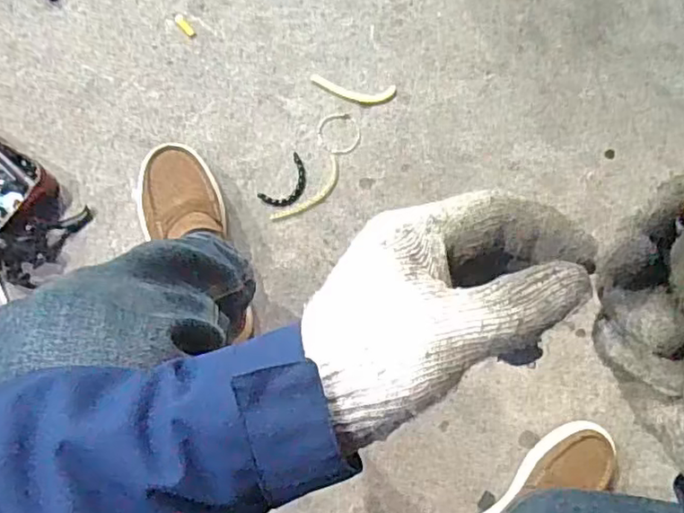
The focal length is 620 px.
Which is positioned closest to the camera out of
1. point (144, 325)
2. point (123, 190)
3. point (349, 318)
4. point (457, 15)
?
point (349, 318)

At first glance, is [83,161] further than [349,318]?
Yes

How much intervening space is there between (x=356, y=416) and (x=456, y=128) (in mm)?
742

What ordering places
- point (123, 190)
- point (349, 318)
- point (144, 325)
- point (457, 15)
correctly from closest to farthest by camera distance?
point (349, 318) < point (144, 325) < point (123, 190) < point (457, 15)

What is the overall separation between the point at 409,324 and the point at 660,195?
10.8 centimetres

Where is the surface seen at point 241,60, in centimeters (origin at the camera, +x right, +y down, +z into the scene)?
(-13.7, -26.7, 91.9)

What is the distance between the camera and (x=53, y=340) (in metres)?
0.330

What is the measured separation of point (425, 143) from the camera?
0.916 m

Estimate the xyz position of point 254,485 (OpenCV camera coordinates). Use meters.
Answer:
(-0.036, 0.097, 0.253)

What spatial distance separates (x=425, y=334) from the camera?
24.1 cm

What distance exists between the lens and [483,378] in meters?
0.845

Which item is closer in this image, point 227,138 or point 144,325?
point 144,325

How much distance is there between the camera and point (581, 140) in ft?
3.063

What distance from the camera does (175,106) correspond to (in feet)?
2.936

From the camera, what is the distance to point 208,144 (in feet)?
2.920

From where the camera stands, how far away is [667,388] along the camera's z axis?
26.9 centimetres

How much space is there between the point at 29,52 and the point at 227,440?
0.816m

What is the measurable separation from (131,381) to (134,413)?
1.8cm

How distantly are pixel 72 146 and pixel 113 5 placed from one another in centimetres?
20.4

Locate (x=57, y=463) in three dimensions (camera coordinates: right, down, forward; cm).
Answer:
(-11.5, 8.5, 25.0)

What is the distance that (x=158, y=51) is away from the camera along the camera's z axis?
2.983 feet

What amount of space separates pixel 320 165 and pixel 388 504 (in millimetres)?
476

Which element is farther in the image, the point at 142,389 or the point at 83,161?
the point at 83,161
